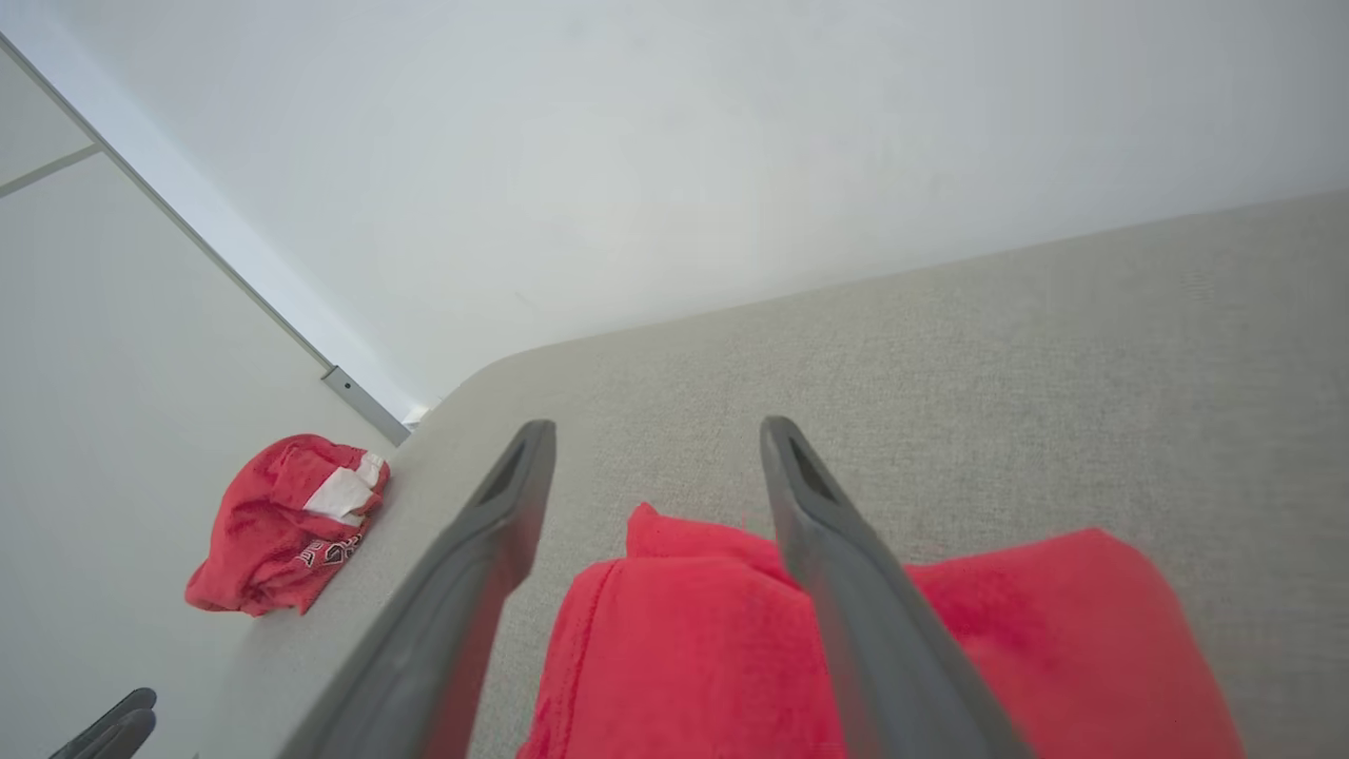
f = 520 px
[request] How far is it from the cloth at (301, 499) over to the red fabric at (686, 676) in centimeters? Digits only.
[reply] 42.1
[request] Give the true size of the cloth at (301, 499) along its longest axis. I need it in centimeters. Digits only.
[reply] 16.2
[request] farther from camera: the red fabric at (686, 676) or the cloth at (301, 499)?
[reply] cloth
